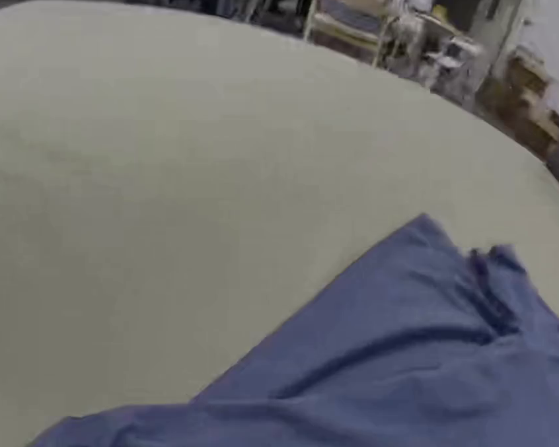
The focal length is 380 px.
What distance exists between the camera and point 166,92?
52.9 cm

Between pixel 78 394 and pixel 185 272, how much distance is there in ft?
0.414

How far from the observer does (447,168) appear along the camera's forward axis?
0.652 meters

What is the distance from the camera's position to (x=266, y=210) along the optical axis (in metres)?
0.376

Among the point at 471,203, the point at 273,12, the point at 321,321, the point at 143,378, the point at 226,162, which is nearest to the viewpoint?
the point at 143,378

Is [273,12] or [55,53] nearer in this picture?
[55,53]

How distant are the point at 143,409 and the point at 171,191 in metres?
0.218

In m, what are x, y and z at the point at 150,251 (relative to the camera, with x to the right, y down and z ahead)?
(-0.103, 0.021, 0.289)

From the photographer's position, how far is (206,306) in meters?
0.267

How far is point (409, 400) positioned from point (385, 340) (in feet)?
0.173

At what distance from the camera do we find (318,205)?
41.2 centimetres

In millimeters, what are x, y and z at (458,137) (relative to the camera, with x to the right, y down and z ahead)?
(435, -214, 851)

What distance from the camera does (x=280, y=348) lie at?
0.849 feet

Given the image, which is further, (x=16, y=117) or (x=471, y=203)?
(x=471, y=203)

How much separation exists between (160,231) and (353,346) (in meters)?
0.184

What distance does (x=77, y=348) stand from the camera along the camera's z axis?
0.205m

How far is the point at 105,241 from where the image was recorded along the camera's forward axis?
281 mm

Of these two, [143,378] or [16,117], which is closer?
[143,378]

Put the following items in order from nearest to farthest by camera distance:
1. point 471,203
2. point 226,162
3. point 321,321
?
point 321,321, point 226,162, point 471,203

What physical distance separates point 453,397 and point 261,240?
0.703ft

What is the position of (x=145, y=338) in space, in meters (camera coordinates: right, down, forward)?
(-0.088, 0.076, 0.230)

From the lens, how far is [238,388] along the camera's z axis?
0.225 metres

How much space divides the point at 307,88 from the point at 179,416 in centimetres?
64.7
